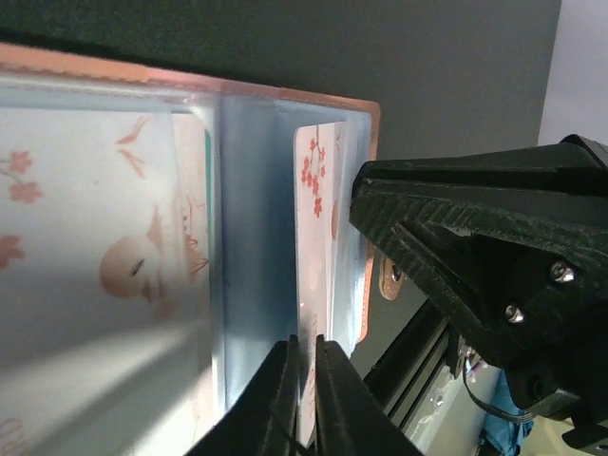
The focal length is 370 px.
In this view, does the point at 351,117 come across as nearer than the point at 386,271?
Yes

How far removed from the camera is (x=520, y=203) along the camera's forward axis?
0.341 ft

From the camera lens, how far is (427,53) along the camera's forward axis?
0.582ft

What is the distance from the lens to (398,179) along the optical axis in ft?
0.411

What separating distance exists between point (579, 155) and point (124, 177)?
0.451ft

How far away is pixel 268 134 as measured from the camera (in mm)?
95

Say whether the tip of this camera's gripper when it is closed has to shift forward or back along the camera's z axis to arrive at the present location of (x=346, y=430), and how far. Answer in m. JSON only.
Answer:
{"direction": "back", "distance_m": 0.039}

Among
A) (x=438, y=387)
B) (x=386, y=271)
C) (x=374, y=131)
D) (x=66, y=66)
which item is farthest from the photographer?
(x=438, y=387)

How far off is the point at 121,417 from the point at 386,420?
5.6cm

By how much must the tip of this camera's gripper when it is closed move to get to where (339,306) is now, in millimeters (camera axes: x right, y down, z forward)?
(11, -7, 32)

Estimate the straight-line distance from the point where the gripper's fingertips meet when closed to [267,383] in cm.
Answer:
2.7

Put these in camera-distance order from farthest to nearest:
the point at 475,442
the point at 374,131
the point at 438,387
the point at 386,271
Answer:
the point at 475,442
the point at 438,387
the point at 386,271
the point at 374,131

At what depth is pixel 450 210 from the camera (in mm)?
110

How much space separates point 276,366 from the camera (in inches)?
3.04

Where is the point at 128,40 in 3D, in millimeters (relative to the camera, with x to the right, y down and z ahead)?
(-34, -37, 72)

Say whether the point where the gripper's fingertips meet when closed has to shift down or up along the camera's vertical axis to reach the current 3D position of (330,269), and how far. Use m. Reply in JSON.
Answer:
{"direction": "up", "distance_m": 0.022}

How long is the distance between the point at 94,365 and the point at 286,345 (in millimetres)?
40

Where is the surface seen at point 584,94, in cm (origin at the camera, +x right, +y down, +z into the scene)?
(38.4, -18.7, 50.6)

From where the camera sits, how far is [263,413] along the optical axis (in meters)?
0.060

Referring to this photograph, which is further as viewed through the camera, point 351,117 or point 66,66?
point 351,117

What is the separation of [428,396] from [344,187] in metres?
0.251

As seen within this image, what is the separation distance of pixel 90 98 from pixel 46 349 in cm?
4.3

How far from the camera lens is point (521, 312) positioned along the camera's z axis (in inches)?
4.63

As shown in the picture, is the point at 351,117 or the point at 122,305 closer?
the point at 122,305

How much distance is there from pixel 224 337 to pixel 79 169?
0.180 ft

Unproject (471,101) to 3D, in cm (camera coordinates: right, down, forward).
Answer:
(11.0, -8.6, 24.5)

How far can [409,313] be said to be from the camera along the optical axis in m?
0.235
